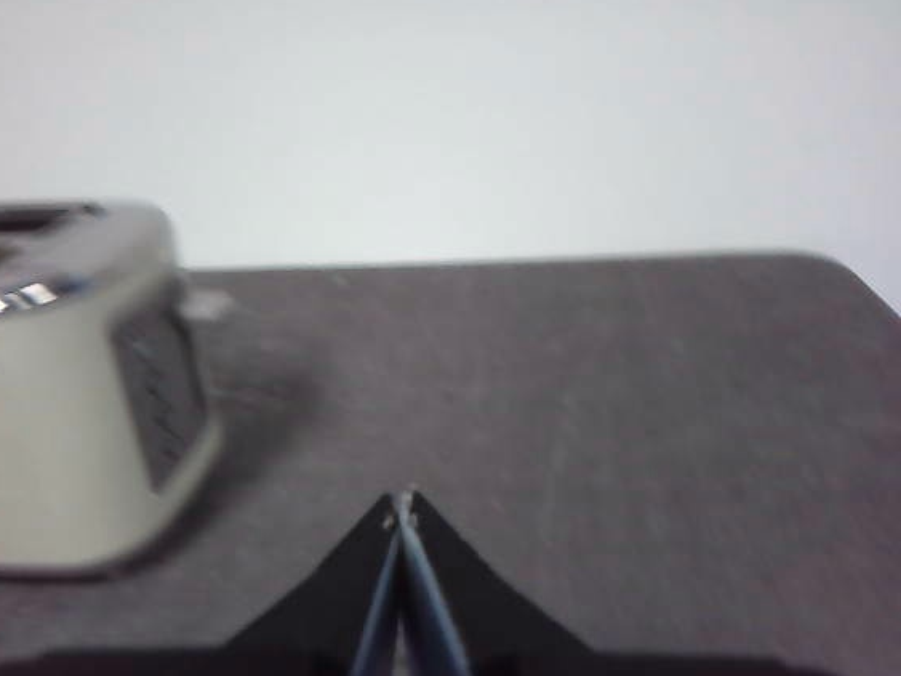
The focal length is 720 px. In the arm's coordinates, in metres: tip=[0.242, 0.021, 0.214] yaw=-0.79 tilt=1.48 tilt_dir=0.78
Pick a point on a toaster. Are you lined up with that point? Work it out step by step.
Toaster: at (31, 393)
Where the gripper would land if it went straight down: below the image
Gap right in the image ≈ -0.174 m
Gap up in the image ≈ 0.201 m
Image right, in the arm's axes = (cos(yaw), sin(yaw)) = (cos(-0.79), sin(-0.79)) = (0.704, -0.710)
Image up, in the arm's axes = (-sin(yaw), cos(yaw)) = (0.710, 0.704)
Move = gap right · image right + gap up · image up = -0.174 · (0.704, -0.710) + 0.201 · (0.710, 0.704) = (0.020, 0.265) m
New position = tip + move = (0.242, 0.021) + (0.020, 0.265) = (0.262, 0.286) m
Length of the move = √(0.020² + 0.265²) = 0.266 m
Lined up (within 0.02 m)? 0.266 ≥ 0.02, so no
